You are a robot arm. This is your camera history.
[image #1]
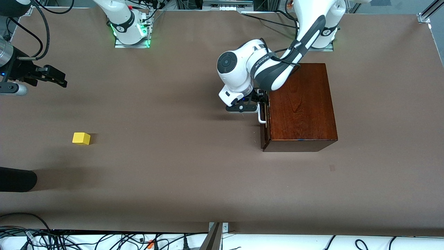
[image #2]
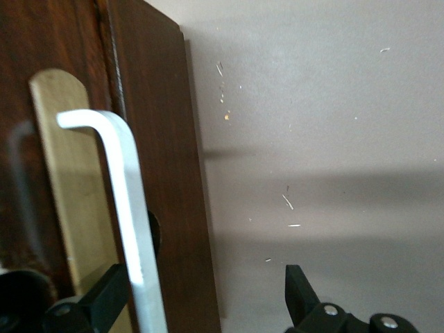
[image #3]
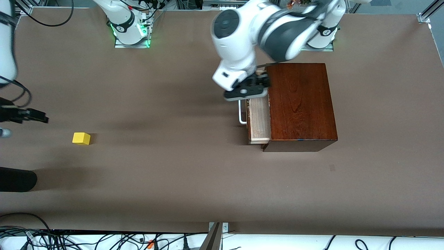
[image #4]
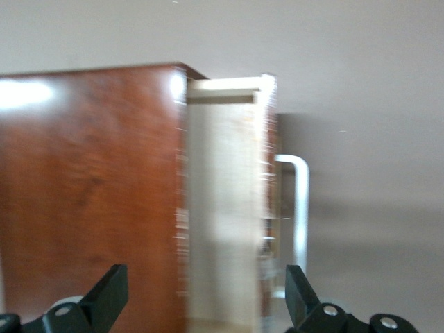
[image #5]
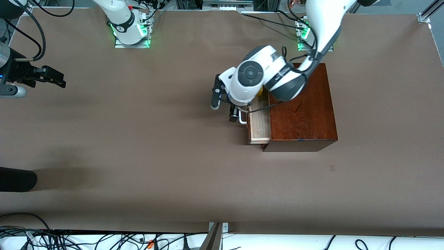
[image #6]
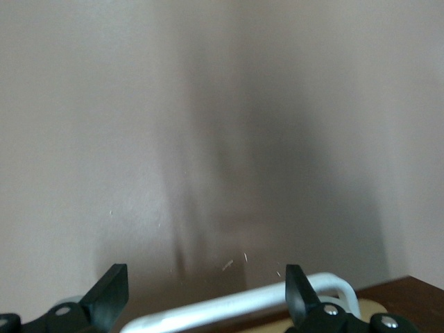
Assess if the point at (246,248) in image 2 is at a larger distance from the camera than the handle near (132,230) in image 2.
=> yes
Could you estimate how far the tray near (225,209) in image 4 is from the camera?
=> around 305 mm
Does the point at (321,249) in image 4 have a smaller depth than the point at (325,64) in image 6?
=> no
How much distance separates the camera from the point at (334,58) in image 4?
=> around 401 mm
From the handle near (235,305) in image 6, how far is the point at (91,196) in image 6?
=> around 209 mm
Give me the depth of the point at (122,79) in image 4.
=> around 268 mm
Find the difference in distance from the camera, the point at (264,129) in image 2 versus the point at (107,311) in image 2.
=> around 128 mm
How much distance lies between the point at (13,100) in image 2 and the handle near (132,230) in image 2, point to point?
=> around 73 mm
